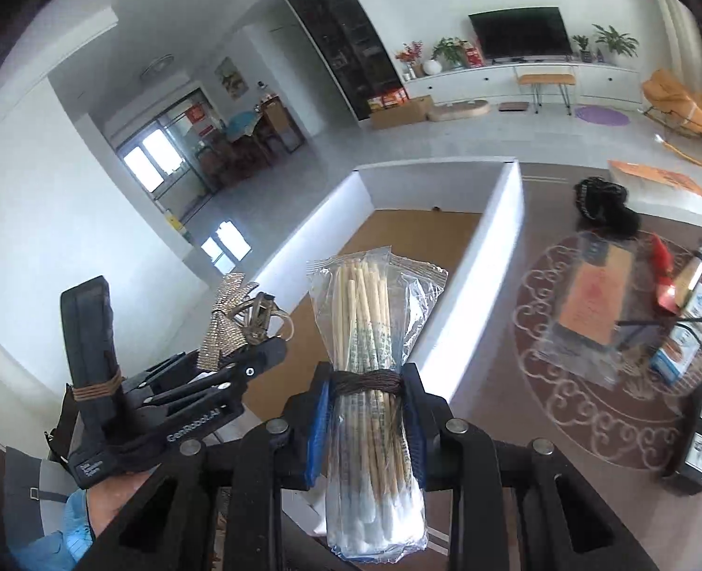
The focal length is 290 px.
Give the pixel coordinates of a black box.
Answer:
[701, 439]

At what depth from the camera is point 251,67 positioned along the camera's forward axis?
11.056ft

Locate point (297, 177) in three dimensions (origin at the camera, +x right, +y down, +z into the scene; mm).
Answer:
(-584, -1177, 2949)

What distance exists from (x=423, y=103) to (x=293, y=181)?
160.0cm

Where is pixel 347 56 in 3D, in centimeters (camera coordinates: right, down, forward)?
(-8.1, -277.7, 268.0)

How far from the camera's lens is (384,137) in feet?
8.750

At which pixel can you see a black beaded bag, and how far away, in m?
(602, 205), 0.283 m

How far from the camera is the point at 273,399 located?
37.7cm

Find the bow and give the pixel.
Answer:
[228,322]

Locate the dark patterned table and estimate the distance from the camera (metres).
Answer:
(593, 416), 0.183 metres

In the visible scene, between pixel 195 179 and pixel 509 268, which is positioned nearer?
pixel 509 268

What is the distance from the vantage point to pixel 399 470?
3.55 inches

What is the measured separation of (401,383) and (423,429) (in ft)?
0.101

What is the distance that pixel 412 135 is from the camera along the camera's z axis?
2.406 m

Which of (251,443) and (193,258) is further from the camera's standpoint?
(193,258)

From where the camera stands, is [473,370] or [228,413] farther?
[473,370]

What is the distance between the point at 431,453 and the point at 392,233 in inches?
17.85

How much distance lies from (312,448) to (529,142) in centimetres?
216.8

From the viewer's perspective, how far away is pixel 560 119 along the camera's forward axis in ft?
5.123

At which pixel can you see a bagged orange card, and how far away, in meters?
(593, 303), 0.243 meters

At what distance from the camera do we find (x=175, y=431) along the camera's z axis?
12.2 cm

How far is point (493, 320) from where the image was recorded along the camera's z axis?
0.314 metres
